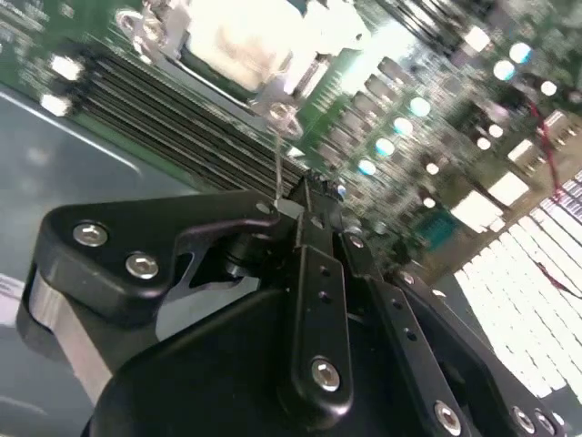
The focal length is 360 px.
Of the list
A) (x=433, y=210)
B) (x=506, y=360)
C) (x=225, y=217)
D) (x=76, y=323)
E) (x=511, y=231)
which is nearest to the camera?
(x=76, y=323)

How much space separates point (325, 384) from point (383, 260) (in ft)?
0.633

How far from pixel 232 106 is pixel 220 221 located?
0.110 m

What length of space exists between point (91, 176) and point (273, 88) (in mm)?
105

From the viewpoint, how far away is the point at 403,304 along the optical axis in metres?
0.094

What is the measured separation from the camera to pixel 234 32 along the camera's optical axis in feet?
0.534

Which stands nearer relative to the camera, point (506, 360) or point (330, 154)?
point (506, 360)

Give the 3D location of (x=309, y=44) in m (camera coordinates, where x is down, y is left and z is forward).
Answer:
(-0.080, -0.009, 0.167)

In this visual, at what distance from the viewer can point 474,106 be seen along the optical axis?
0.187 meters

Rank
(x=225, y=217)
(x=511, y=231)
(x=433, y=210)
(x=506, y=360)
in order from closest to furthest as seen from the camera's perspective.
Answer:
(x=225, y=217) < (x=506, y=360) < (x=511, y=231) < (x=433, y=210)

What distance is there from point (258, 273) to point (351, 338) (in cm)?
3.7

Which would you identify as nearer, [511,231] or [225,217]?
[225,217]

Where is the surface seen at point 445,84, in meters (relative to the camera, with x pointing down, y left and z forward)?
(-0.067, -0.079, 0.181)

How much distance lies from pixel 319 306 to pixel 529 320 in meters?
0.127

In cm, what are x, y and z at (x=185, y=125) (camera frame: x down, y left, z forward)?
(-4.9, 5.6, 19.4)

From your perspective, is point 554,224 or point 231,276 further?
point 554,224

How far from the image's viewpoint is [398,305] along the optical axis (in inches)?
3.68

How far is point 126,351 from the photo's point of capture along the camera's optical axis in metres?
0.064

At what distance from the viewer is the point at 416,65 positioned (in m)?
0.177

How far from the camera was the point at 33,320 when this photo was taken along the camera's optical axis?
7.5cm

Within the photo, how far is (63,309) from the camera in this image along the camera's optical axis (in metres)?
0.068

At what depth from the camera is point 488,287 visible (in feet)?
0.594

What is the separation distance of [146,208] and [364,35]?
0.137 meters
